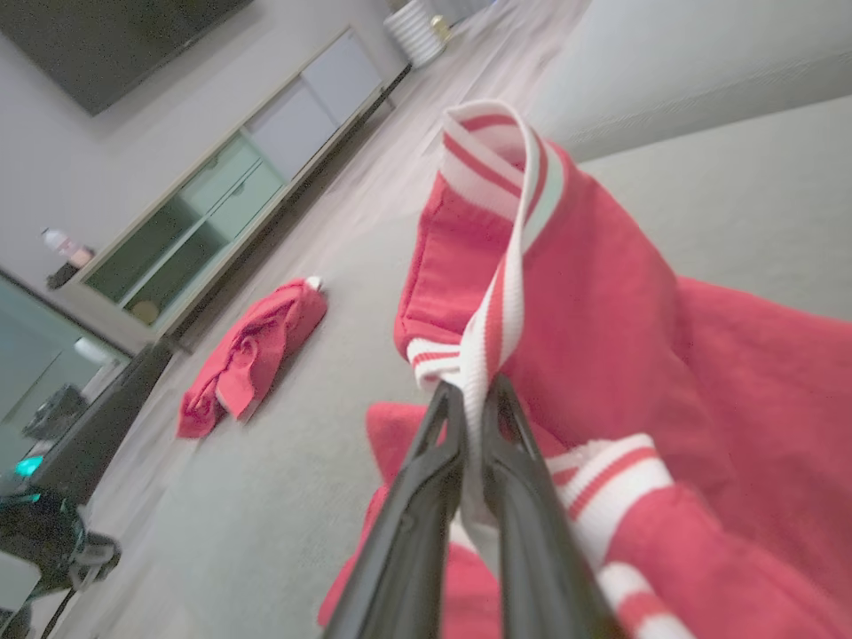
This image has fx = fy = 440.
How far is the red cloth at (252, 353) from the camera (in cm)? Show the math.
Physical size ≈ 21.8 cm
Edge pixels: (189, 436), (307, 284)
Apparent size = sqrt((307 - 189)^2 + (436 - 284)^2) = 192 px
Distance from the camera = focal length * physical size / apparent size = 440 * 21.8 / 192 = 50.0 cm
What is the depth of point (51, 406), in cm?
172.1
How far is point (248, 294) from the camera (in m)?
2.04
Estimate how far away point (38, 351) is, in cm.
236.3
